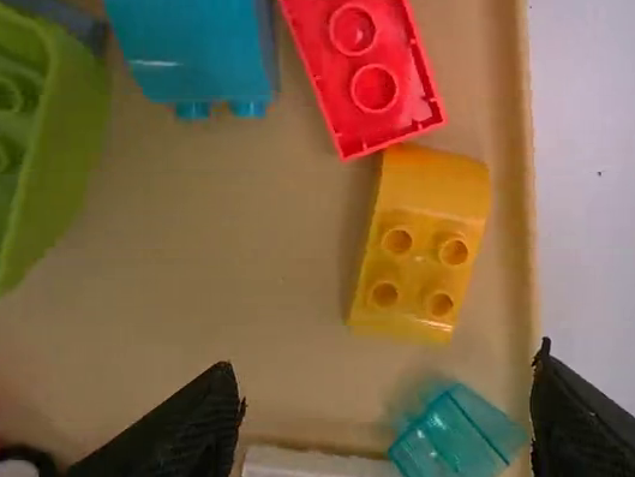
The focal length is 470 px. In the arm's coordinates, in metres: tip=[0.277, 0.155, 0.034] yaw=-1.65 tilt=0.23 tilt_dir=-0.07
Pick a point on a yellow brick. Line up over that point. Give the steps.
Yellow brick: at (417, 246)
Going straight down, the gripper lands at: (385, 302)
Error right in the picture ≈ 0.009 m
Error up in the picture ≈ 0.016 m
Picture right, in the arm's axes = (cos(yaw), sin(yaw)) = (cos(-1.65), sin(-1.65)) = (-0.079, -0.997)
Picture up, in the arm's axes = (-sin(yaw), cos(yaw)) = (0.997, -0.079)
Move = error right * picture right + error up * picture up = 0.009 * (-0.079, -0.997) + 0.016 * (0.997, -0.079) = (0.015, -0.010) m
New position = tip + move = (0.277, 0.155) + (0.015, -0.010) = (0.292, 0.145) m
Length of the move = sqrt(0.015^2 + (-0.010)^2) = 0.018 m
Lined up to begin with (within 0.02 m)? 0.018 < 0.02, so yes
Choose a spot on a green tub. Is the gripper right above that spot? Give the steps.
Green tub: at (55, 162)
Going straight down, the gripper lands at: (385, 302)
Error right in the picture ≈ -0.077 m
Error up in the picture ≈ 0.043 m
Picture right, in the arm's axes = (cos(yaw), sin(yaw)) = (cos(-1.65), sin(-1.65)) = (-0.079, -0.997)
Picture up, in the arm's axes = (-sin(yaw), cos(yaw)) = (0.997, -0.079)
Move = error right * picture right + error up * picture up = -0.077 * (-0.079, -0.997) + 0.043 * (0.997, -0.079) = (0.049, 0.073) m
New position = tip + move = (0.277, 0.155) + (0.049, 0.073) = (0.326, 0.228) m
Length of the move = sqrt(0.049^2 + 0.073^2) = 0.088 m
Lined up (within 0.02 m)? 0.088 >= 0.02, so no
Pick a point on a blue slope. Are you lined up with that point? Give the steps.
Blue slope: at (187, 30)
Going straight down, the gripper lands at: (385, 302)
Error right in the picture ≈ -0.045 m
Error up in the picture ≈ 0.072 m
Picture right, in the arm's axes = (cos(yaw), sin(yaw)) = (cos(-1.65), sin(-1.65)) = (-0.079, -0.997)
Picture up, in the arm's axes = (-sin(yaw), cos(yaw)) = (0.997, -0.079)
Move = error right * picture right + error up * picture up = -0.045 * (-0.079, -0.997) + 0.072 * (0.997, -0.079) = (0.075, 0.039) m
New position = tip + move = (0.277, 0.155) + (0.075, 0.039) = (0.352, 0.194) m
Length of the move = sqrt(0.075^2 + 0.039^2) = 0.085 m
Lined up (within 0.02 m)? 0.085 >= 0.02, so no
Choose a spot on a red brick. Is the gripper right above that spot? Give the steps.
Red brick: at (348, 30)
Going straight down, the gripper lands at: (385, 302)
Error right in the picture ≈ -0.009 m
Error up in the picture ≈ 0.075 m
Picture right, in the arm's axes = (cos(yaw), sin(yaw)) = (cos(-1.65), sin(-1.65)) = (-0.079, -0.997)
Picture up, in the arm's axes = (-sin(yaw), cos(yaw)) = (0.997, -0.079)
Move = error right * picture right + error up * picture up = -0.009 * (-0.079, -0.997) + 0.075 * (0.997, -0.079) = (0.075, 0.003) m
New position = tip + move = (0.277, 0.155) + (0.075, 0.003) = (0.352, 0.158) m
Length of the move = sqrt(0.075^2 + 0.003^2) = 0.075 m
Lined up (within 0.02 m)? 0.075 >= 0.02, so no
